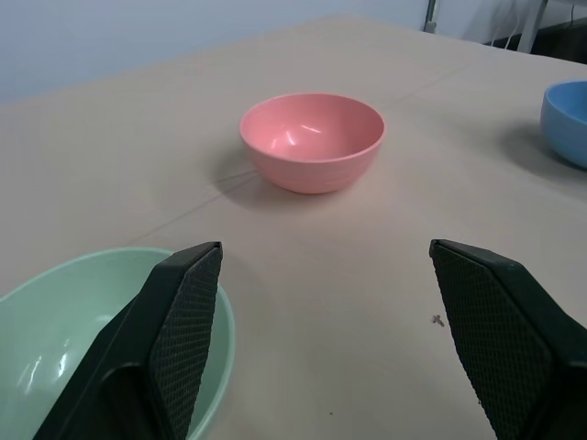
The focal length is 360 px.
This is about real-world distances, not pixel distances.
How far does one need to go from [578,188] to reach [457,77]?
0.309 metres

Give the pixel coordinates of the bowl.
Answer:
(63,339)

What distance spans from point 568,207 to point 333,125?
9.14 inches

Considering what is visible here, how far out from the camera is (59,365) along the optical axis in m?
0.212

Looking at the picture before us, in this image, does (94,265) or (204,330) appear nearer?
(204,330)

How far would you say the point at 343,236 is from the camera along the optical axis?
0.300m

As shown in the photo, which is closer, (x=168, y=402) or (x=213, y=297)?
(x=168, y=402)

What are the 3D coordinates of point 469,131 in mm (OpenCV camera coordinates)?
(209, -108, 427)

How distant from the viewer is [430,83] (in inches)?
21.87

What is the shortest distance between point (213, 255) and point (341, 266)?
0.191 metres

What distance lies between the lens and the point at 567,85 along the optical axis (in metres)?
0.389

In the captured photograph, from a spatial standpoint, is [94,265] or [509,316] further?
[94,265]

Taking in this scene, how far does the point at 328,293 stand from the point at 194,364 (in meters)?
0.187

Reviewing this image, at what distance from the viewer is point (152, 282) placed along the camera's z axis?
0.232ft

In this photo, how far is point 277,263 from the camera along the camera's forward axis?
0.921 feet

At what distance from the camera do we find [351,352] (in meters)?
0.219

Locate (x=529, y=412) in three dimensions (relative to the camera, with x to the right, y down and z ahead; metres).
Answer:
(0.041, 0.033, 0.062)

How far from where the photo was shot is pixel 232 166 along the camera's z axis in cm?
38.4
